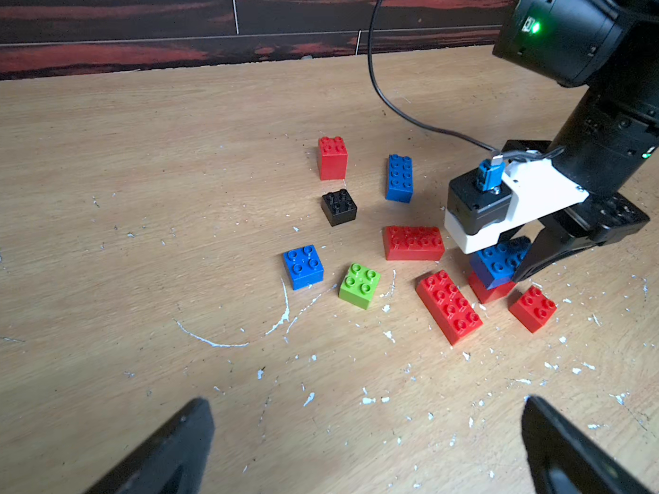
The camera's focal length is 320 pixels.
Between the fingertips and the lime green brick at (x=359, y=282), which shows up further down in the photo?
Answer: The fingertips are further down in the photo.
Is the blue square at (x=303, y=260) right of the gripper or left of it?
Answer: Left, judging by the image.
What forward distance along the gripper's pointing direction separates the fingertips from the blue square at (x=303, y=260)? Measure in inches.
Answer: Close to 8.0 in.
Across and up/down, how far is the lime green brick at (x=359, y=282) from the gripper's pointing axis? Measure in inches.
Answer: The gripper should go 0.1 in right and 3.7 in down.
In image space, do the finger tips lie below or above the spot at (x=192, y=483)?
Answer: In the photo, the finger tips are above the spot at (x=192, y=483).
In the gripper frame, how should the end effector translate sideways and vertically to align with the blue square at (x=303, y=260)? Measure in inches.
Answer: The sideways and vertical offset from the gripper's axis to the blue square at (x=303, y=260) is 2.1 in left and 3.1 in down.
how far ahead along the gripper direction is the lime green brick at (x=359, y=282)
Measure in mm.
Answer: About 193 mm along the axis.
